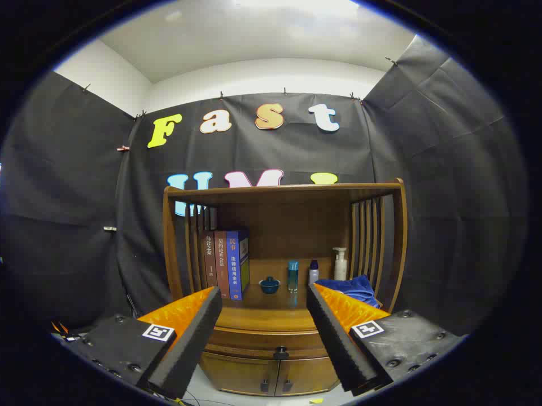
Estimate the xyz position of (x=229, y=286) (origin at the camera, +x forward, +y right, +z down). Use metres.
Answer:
(0.532, -0.133, 0.311)

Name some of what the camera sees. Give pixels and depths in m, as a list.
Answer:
- cabinet (287, 254): 0.694 m
- table (265, 318): 0.413 m

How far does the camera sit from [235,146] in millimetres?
1272

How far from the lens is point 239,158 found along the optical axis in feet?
4.131

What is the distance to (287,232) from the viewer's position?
0.708 m

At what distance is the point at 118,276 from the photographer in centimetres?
103.2

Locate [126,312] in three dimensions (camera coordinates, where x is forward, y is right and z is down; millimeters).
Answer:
(950, -1274, 1095)

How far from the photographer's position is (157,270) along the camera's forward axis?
44.50 inches

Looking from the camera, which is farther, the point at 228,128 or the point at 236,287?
the point at 228,128

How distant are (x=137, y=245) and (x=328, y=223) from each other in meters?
1.371

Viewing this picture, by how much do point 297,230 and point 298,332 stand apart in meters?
0.436

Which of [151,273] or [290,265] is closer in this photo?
[290,265]

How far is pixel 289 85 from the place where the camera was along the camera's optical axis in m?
1.334

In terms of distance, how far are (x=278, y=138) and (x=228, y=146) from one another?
0.373 metres

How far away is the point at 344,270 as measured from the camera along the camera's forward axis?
58.9 centimetres

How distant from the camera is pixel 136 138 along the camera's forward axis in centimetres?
133.5

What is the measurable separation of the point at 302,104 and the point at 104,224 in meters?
1.960
